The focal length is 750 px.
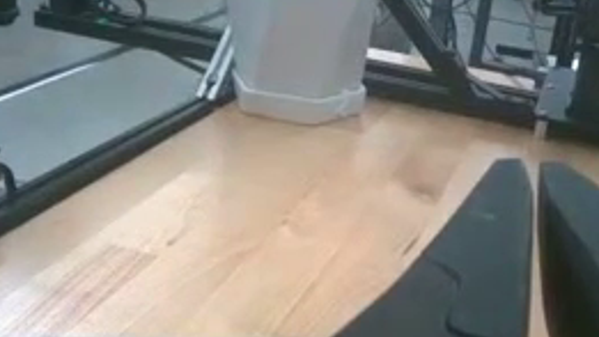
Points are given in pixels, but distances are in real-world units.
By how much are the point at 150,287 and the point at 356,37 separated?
34.1 centimetres

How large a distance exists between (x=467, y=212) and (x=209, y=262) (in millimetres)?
412

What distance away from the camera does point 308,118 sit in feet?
2.36

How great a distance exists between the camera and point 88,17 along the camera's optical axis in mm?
928

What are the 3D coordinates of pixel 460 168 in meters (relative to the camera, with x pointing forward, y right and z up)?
(0.645, 0.140, -0.001)

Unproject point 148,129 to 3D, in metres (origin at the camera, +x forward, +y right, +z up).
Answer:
(0.672, -0.123, 0.035)

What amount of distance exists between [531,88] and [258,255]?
0.47 m

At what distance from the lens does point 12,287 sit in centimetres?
45.7

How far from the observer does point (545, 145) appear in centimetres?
70.6

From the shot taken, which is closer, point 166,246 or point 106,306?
point 106,306

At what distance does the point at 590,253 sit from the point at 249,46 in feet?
2.13

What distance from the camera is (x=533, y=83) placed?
2.736 feet

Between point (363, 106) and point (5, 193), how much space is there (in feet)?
1.12

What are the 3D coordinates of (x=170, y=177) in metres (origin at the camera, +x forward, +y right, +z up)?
(0.599, -0.092, -0.005)

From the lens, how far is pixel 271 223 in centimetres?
54.0

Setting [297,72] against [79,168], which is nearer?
[79,168]

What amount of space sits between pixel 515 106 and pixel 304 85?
0.723 feet

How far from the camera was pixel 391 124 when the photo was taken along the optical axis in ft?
2.41

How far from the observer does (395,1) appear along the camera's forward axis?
76.0 cm

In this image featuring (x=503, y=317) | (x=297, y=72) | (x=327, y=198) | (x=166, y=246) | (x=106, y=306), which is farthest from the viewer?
(x=297, y=72)

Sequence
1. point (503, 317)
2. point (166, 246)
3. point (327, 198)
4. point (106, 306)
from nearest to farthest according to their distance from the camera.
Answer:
point (503, 317)
point (106, 306)
point (166, 246)
point (327, 198)

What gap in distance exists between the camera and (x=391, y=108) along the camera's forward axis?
0.78 metres

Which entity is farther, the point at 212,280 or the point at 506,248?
the point at 212,280
